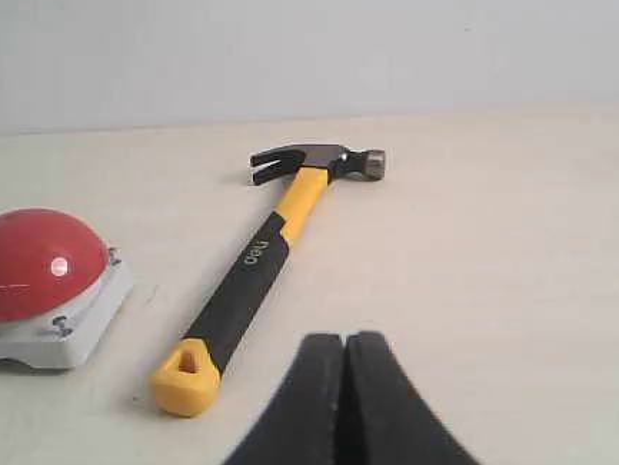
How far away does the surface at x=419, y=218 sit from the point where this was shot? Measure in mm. 523 millimetres
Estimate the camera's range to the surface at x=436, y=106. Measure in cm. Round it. 69 centimetres
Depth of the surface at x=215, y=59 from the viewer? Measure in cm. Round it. 67 centimetres
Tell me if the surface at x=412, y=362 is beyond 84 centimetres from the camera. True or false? false
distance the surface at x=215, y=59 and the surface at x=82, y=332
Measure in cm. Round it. 34 centimetres
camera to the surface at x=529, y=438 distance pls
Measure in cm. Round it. 35 centimetres
